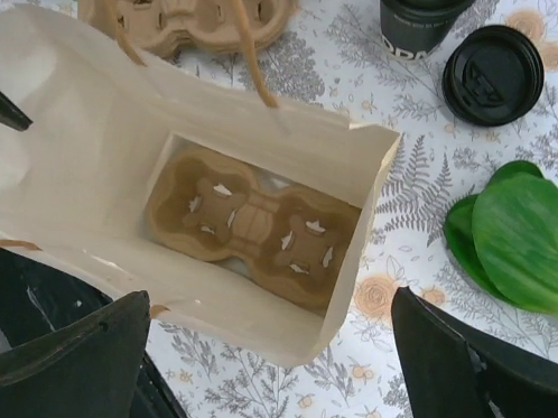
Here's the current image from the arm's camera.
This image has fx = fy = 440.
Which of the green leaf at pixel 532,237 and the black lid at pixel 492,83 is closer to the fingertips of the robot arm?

That's the green leaf.

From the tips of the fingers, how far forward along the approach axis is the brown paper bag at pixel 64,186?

Something like 0.154 meters.

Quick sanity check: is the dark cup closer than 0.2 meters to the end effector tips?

no

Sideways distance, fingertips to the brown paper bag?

Estimate: 0.152 meters left.

